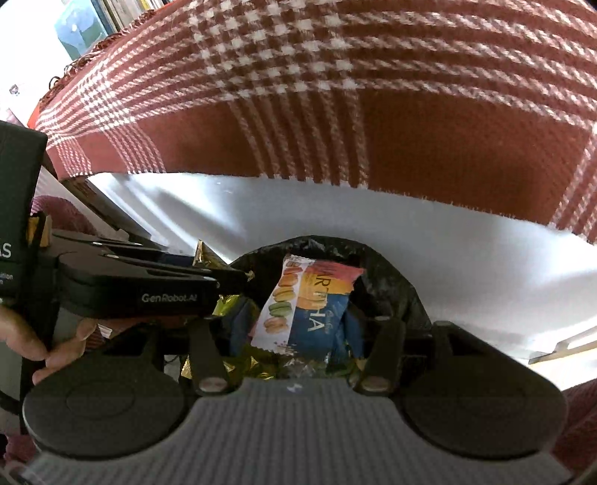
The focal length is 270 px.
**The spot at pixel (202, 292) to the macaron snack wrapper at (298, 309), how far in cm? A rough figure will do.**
5 centimeters

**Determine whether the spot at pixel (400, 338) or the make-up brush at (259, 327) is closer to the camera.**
I can't spot any make-up brush.

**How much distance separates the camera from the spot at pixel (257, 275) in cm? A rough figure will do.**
32 centimeters

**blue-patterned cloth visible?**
no

